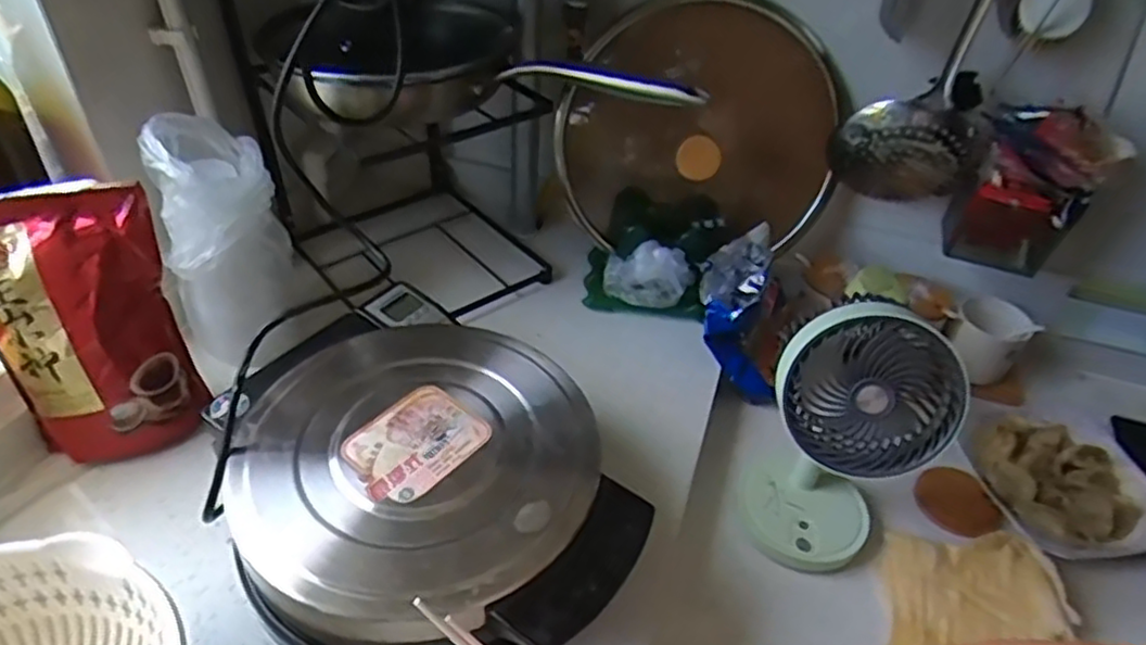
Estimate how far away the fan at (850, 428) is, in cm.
61.7
